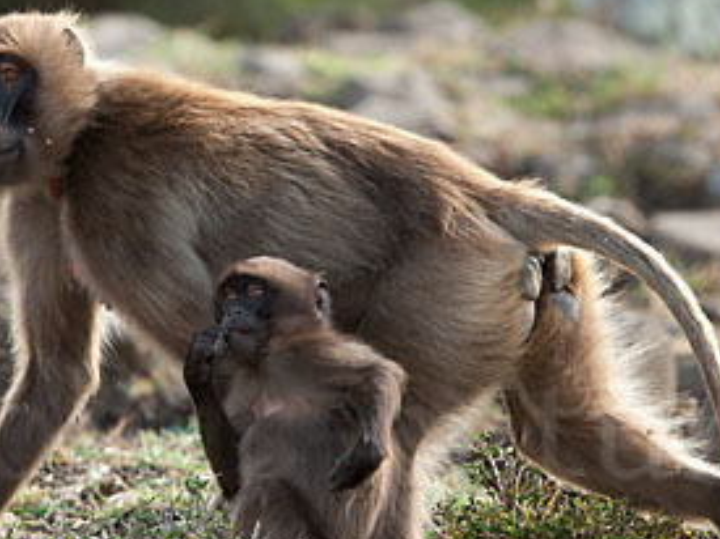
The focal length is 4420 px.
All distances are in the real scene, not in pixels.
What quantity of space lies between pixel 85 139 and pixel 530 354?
135cm

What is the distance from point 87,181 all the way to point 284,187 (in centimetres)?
58

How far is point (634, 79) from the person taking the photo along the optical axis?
2431 cm

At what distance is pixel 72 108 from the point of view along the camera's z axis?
38.4ft

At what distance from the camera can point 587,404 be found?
1149 centimetres

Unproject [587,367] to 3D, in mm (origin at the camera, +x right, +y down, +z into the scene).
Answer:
(590, 254, 11485)

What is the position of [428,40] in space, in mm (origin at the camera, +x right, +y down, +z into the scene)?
(410, -1379, 26616)

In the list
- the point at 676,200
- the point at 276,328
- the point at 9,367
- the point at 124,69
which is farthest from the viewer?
the point at 676,200

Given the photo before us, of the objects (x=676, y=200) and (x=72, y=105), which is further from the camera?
(x=676, y=200)

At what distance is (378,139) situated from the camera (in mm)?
11542

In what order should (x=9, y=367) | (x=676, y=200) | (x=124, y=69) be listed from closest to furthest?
(x=124, y=69) → (x=9, y=367) → (x=676, y=200)

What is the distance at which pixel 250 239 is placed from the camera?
11.1m

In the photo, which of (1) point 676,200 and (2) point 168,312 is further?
(1) point 676,200

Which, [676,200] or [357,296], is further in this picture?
[676,200]

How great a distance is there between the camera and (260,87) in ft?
73.4

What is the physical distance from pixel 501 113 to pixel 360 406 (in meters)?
13.3

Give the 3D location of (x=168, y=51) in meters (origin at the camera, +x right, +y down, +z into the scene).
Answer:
(-1.05, -1.20, 24.19)

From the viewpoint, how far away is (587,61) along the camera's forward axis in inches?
991

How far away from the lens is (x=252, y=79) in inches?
899

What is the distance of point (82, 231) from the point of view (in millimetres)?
11320

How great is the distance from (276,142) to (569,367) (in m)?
0.95

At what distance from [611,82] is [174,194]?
13366mm

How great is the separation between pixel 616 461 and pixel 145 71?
1.83m
